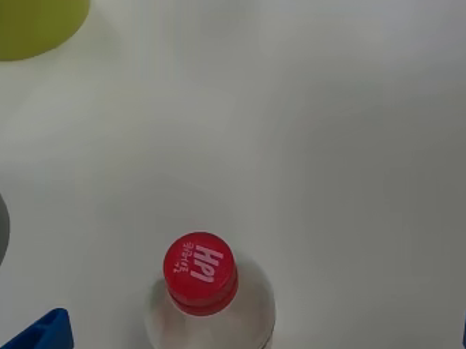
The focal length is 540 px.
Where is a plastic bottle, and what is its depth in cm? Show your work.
Location: (215, 323)
Opposite edges: (148, 316), (273, 326)
Size in pixels = √((273 - 148)² + (326 - 316)²) = 125 px
Real size ≈ 6.3 cm
Depth = focal length · real size / size in pixels = 540 · 6.3 / 125 = 27.2 cm
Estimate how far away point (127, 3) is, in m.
0.615
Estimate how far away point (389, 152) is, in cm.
51.4
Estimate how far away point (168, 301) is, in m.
0.253
